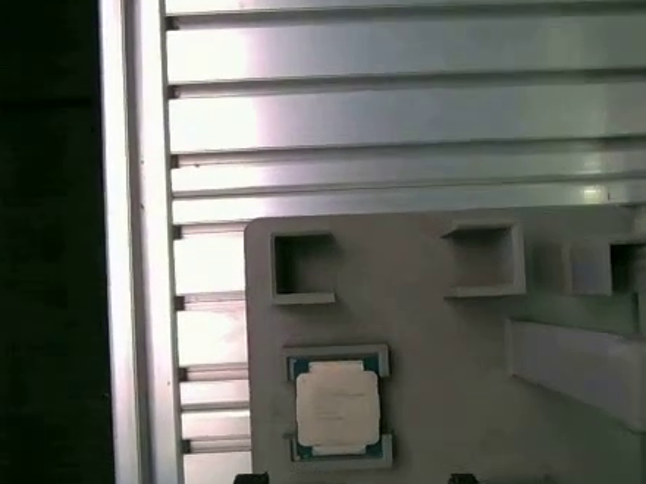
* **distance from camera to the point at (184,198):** 33.1 cm.
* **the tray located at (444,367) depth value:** 31.8 cm.
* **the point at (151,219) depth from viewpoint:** 32.9 cm.
